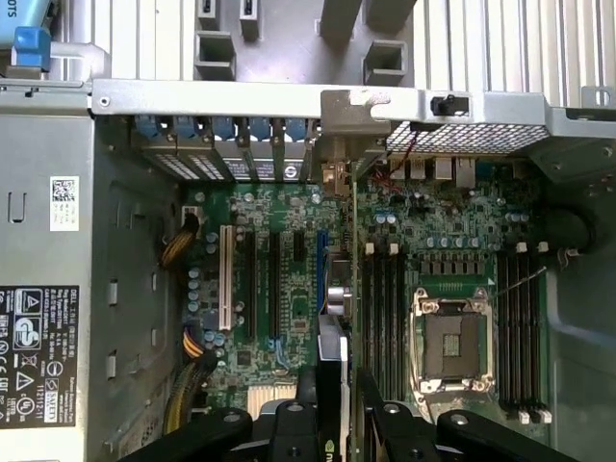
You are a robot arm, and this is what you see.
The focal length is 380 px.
Question: between the graphics card @ (332,371) and the spot at (520,164) which is further from camera
Answer: spot at (520,164)

Question: Which has more distance from the camera: the spot at (497,179) or the spot at (25,29)?
Answer: spot at (497,179)

Question: dist the graphics card @ (332,371) to the spot at (520,164) (cm)? A rough figure will do. Number only.
Answer: 29

Question: Ranking the spot at (493,222) and the spot at (80,104) by distance from the camera, which comes out farther?
Answer: spot at (493,222)

